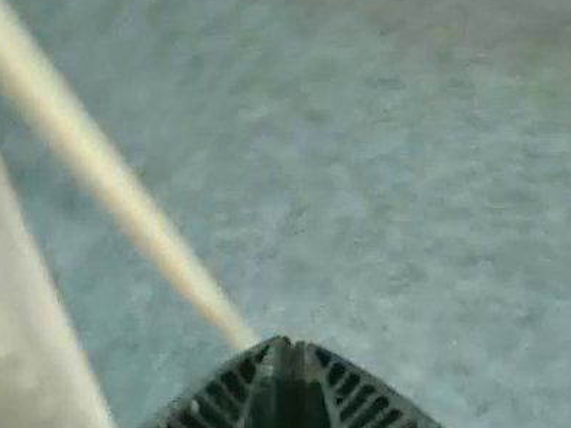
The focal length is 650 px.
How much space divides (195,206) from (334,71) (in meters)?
0.09

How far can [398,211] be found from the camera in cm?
25.5

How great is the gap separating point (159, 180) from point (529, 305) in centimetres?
14.9

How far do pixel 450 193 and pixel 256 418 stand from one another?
17.3cm

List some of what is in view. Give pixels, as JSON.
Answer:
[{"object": "chopstick", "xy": [57, 119]}]

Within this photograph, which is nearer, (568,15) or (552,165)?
(552,165)

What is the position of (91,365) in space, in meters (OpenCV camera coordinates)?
(-0.063, 0.049, 0.218)

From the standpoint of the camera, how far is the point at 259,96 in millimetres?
287

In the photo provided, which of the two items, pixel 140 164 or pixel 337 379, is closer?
pixel 337 379

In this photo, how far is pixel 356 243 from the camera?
0.25 meters

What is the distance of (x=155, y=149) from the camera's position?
10.51 inches

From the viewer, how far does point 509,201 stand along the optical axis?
0.26 metres

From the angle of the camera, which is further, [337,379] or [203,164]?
[203,164]

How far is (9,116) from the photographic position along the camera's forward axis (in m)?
0.27

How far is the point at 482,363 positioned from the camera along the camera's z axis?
22.0cm

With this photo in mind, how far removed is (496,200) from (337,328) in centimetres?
8.8

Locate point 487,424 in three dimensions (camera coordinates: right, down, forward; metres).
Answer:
(0.067, 0.070, 0.209)

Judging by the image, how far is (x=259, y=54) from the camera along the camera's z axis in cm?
30.1
